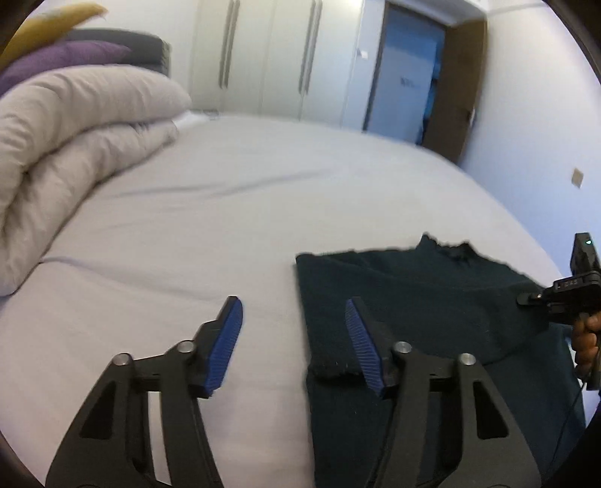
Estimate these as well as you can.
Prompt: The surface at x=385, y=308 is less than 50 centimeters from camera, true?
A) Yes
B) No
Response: A)

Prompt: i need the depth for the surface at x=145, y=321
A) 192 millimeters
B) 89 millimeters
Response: A)

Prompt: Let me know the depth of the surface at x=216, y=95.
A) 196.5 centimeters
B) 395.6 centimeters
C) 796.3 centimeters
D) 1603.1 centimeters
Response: A)

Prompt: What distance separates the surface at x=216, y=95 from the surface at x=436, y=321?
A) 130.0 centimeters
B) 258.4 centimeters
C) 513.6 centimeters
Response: B)

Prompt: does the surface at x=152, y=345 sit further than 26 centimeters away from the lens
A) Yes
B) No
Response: B)

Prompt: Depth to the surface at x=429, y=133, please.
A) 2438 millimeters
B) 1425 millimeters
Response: A)

